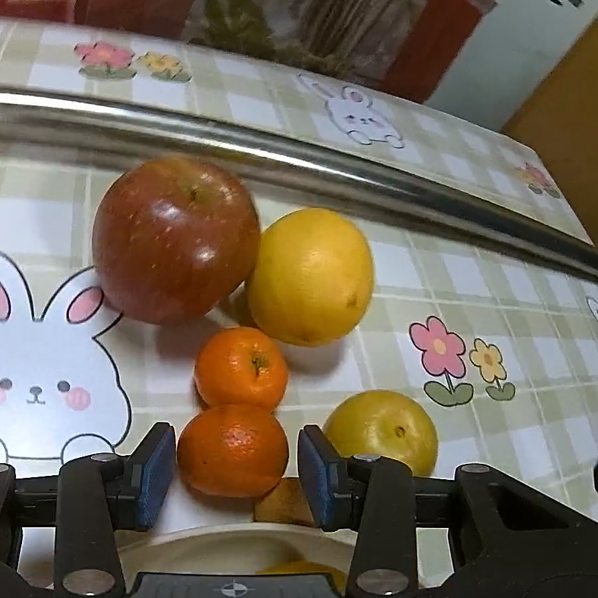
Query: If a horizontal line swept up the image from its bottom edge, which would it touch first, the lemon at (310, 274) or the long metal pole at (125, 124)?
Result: The lemon.
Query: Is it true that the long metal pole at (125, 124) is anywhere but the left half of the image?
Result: No.
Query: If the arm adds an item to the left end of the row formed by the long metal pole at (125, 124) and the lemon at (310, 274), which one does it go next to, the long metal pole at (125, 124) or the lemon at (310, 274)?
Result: The long metal pole.
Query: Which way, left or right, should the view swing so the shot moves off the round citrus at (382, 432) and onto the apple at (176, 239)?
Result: Left.
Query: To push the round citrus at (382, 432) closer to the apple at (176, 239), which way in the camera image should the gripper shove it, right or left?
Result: Left.
